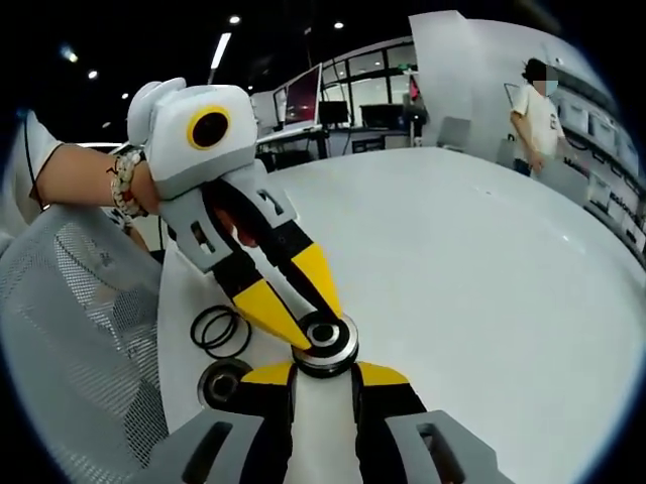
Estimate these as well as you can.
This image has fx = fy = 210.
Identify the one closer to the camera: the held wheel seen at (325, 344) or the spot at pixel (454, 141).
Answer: The held wheel seen at (325, 344)
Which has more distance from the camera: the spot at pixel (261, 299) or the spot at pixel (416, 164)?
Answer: The spot at pixel (416, 164)
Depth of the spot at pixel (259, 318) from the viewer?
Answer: 10.7 centimeters
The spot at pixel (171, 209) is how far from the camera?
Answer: 10.7 centimeters
